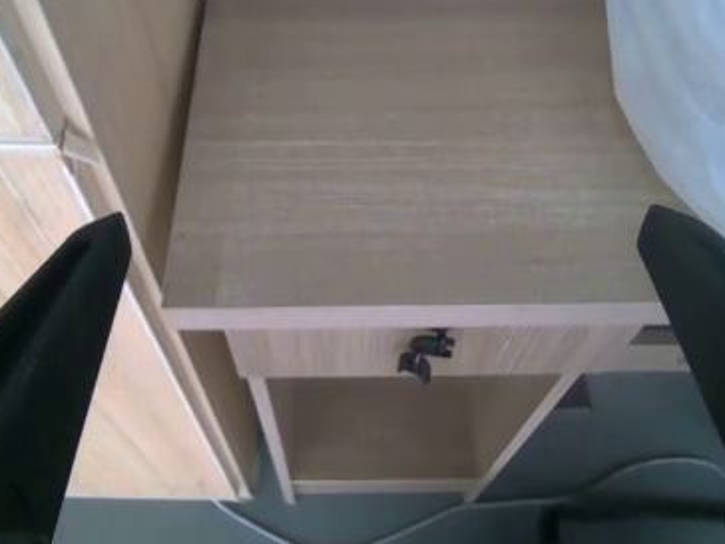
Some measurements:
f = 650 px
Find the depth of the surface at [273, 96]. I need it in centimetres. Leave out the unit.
48.6
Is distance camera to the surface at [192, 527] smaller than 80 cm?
No
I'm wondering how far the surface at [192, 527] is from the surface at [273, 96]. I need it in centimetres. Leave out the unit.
75.7
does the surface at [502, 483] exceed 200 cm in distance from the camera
No
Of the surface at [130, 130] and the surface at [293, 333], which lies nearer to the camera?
surface at [130, 130]
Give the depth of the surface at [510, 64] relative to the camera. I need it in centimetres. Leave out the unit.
51.9
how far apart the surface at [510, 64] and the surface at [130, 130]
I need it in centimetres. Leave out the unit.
29.6
